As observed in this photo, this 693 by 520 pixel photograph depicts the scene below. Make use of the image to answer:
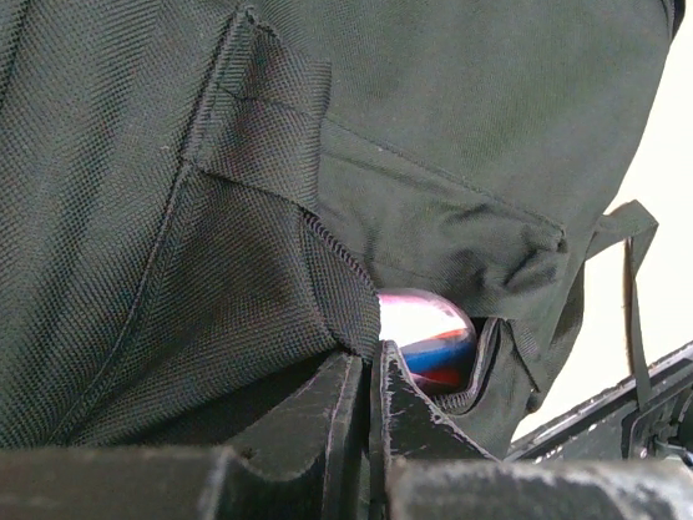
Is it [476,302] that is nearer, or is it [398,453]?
[398,453]

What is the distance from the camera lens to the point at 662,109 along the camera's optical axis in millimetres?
379

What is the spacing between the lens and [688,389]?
492 millimetres

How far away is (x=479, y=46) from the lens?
23.3cm

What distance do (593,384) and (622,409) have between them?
0.056m

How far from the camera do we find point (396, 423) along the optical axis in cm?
8.5

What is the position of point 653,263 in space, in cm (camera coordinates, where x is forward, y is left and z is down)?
(42.7, -25.8, 0.3)

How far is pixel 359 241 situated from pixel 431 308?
0.139 ft

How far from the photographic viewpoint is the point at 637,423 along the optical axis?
455mm

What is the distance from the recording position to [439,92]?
23.4 cm

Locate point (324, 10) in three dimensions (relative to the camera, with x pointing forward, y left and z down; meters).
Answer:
(0.200, 0.008, -0.092)

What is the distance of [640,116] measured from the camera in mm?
275

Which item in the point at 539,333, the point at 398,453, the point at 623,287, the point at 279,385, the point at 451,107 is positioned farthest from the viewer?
the point at 623,287

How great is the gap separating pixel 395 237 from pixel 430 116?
56 mm

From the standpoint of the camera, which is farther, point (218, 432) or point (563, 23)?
point (563, 23)

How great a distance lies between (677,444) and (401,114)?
457 millimetres

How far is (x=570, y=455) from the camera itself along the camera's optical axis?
0.415 metres

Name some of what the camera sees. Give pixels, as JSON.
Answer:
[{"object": "bag", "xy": [237, 181]}]
